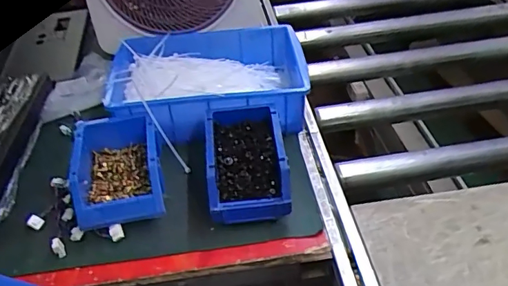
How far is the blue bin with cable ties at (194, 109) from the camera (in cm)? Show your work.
Edges: (103, 97), (310, 83)
True span: about 32.9 cm
Span in pixels = sqrt((310 - 103)^2 + (97 - 83)^2) = 207 px
Focal length: about 470 px
Distance = focal length * true span / span in pixels = 470 * 32.9 / 207 = 74.7 cm
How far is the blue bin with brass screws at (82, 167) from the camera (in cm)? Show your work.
Edges: (108, 117), (108, 226)
True span: about 14.3 cm
Span in pixels = 226 - 117 = 109 px
Distance = focal length * true span / span in pixels = 470 * 14.3 / 109 = 61.7 cm
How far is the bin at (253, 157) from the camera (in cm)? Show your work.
Edges: (246, 107), (246, 222)
True span: about 15.3 cm
Span in pixels = 222 - 107 = 115 px
Distance = focal length * true span / span in pixels = 470 * 15.3 / 115 = 62.5 cm
